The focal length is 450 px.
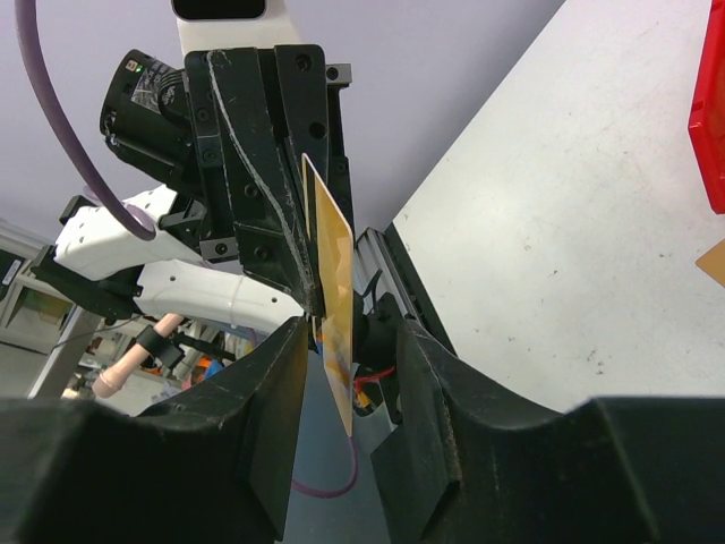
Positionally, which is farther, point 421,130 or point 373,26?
point 421,130

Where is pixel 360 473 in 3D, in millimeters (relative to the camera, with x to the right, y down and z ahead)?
(1, 255, 560)

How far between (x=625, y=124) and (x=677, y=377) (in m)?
0.263

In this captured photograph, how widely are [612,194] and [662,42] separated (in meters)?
0.175

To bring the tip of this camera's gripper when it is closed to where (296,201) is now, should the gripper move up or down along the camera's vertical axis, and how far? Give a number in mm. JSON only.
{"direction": "up", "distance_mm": 45}

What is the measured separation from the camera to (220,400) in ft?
0.256

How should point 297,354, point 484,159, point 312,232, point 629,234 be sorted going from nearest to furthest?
point 297,354
point 312,232
point 629,234
point 484,159

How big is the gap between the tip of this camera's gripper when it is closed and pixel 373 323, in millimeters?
419

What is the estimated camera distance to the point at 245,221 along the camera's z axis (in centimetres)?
21.1

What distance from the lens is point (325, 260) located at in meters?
0.150

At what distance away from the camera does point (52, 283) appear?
45.6 cm

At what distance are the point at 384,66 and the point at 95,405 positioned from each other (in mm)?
728

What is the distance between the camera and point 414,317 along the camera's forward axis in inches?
23.90

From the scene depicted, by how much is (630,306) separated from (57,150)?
0.728m

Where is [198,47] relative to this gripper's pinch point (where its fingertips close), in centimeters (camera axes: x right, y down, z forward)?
(-7.0, -12.0, 5.1)

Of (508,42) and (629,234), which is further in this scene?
(508,42)

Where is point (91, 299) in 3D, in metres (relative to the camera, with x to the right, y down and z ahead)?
(-0.292, 0.032, 0.480)

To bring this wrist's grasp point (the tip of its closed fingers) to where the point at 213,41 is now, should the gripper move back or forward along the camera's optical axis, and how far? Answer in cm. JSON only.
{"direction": "forward", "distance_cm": 5.3}

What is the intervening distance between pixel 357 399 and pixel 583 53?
52.5cm

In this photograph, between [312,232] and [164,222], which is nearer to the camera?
[312,232]

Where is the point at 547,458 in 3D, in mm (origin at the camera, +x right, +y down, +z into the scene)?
(18, 18, 42)

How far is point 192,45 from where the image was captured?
20.0 centimetres

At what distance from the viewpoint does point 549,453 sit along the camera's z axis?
0.135 ft

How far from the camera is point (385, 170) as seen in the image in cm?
77.7

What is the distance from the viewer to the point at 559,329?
413 mm

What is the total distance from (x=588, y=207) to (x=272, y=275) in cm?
36.5

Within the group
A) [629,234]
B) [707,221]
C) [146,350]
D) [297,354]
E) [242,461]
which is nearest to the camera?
[242,461]
